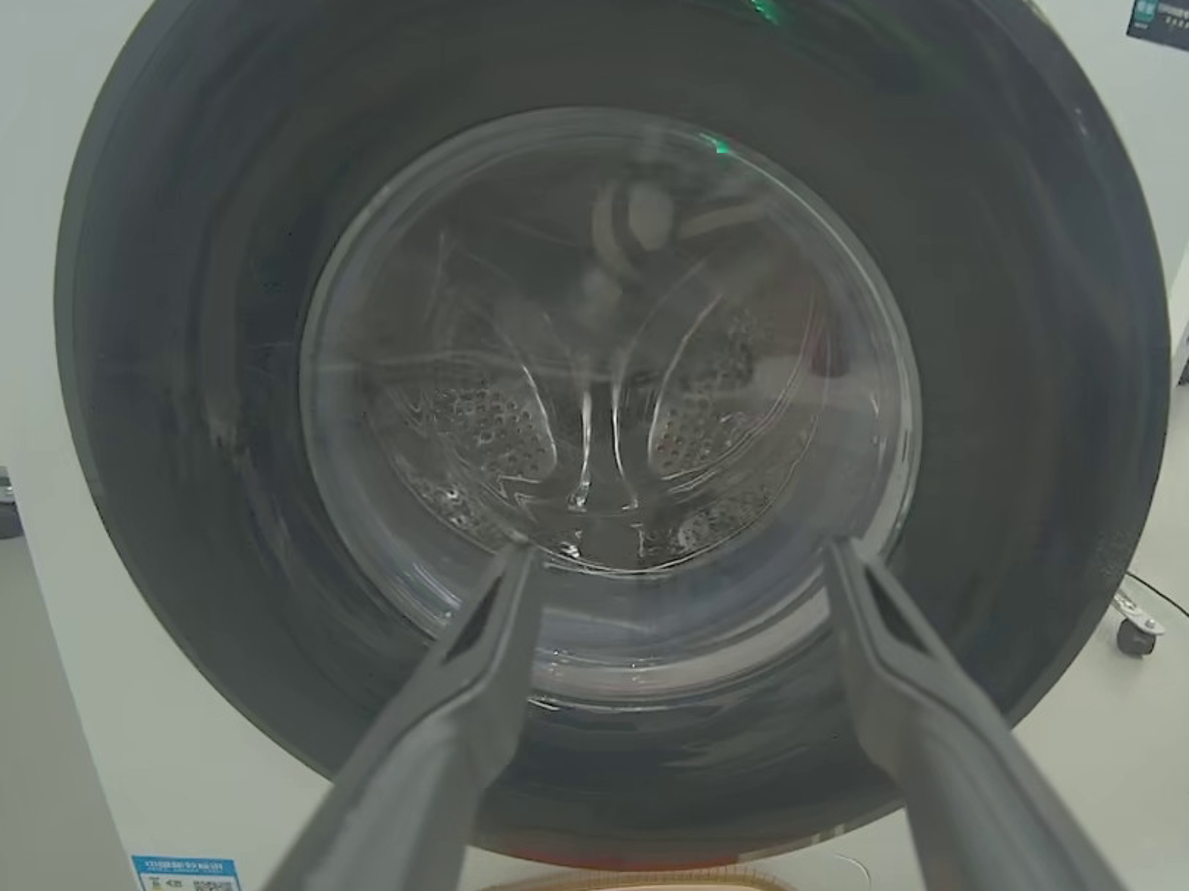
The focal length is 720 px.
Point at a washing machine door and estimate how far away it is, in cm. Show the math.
Location: (168, 358)
Edge pixels: (65, 393), (1169, 393)
Size in the image = 1169 − 65 = 1104 px
Actual size ≈ 45.0 cm
Depth = focal length × actual size / size in the image = 720 × 45.0 / 1104 = 29.3 cm
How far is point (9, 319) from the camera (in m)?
0.301
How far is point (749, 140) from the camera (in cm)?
29.5
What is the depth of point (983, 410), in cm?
31.8
